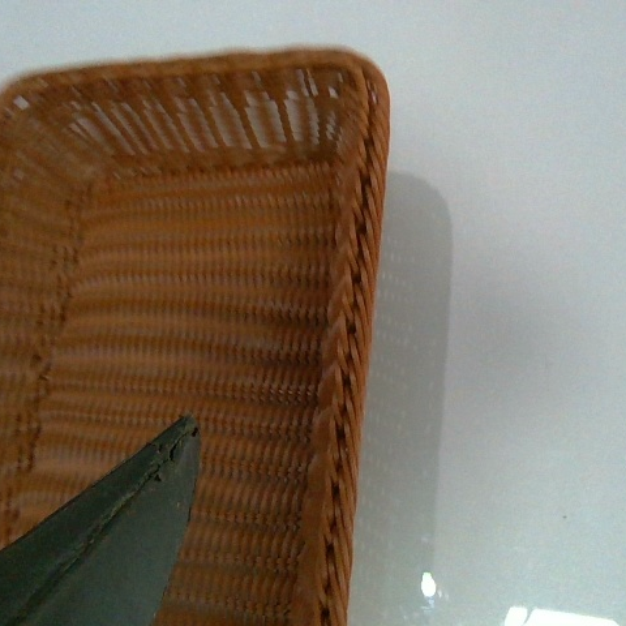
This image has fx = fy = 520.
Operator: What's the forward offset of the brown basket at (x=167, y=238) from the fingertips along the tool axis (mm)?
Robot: Only counting the approach direction, the brown basket at (x=167, y=238) is forward of the fingertip plane by 235 millimeters.
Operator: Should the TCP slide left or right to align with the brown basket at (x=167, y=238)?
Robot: Relative to the end effector, the brown basket at (x=167, y=238) falls on the left.
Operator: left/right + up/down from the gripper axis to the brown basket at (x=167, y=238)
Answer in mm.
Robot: Aligning the claw with the brown basket at (x=167, y=238) in the gripper frame takes 139 millimeters left and 50 millimeters down.
